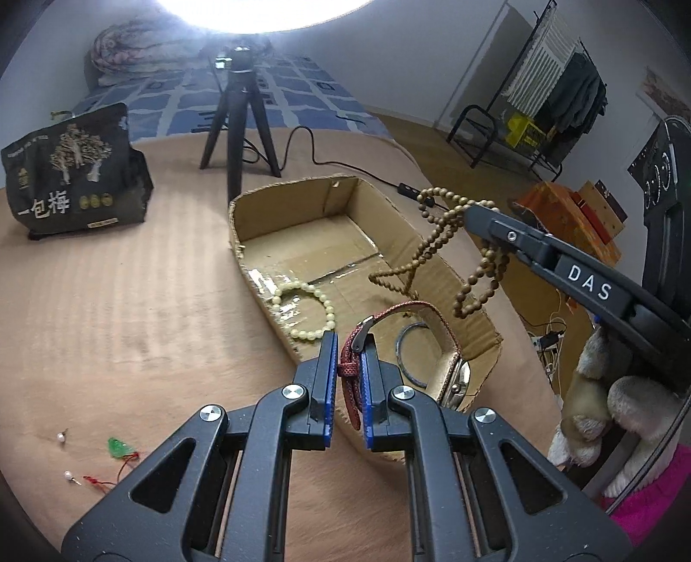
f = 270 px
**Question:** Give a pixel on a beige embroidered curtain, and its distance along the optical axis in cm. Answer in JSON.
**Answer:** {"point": null, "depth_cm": null}

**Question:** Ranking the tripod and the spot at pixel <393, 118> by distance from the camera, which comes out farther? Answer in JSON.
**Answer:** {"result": "spot at pixel <393, 118>"}

